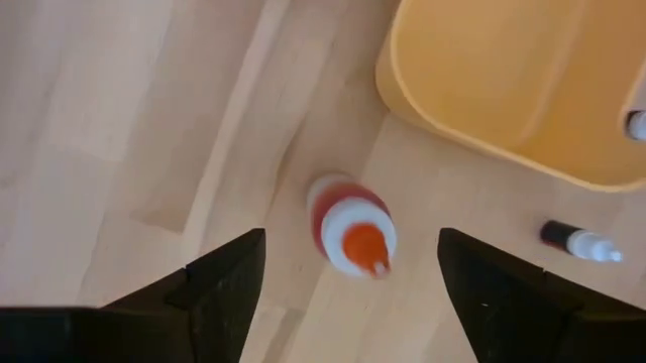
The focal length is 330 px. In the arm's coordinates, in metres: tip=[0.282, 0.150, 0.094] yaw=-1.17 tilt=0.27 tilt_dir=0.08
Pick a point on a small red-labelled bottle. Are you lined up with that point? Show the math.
Small red-labelled bottle: at (353, 227)
Spot straight below the gripper: (354, 239)
Gap right in the picture ≈ 0.001 m
Gap up in the picture ≈ 0.004 m
Picture right, in the arm's axes = (cos(yaw), sin(yaw)) = (cos(-1.17), sin(-1.17)) = (0.390, -0.921)
Picture up, in the arm's axes = (-sin(yaw), cos(yaw)) = (0.921, 0.390)
Move = gap right × picture right + gap up × picture up = 0.001 × (0.390, -0.921) + 0.004 × (0.921, 0.390) = (0.004, 0.001) m
Goal = tip + move = (0.282, 0.150) + (0.004, 0.001) = (0.286, 0.151) m
Length of the move = √(0.004² + 0.001²) = 0.004 m
Lined up (within 0.02 m)? 0.004 < 0.02, so yes
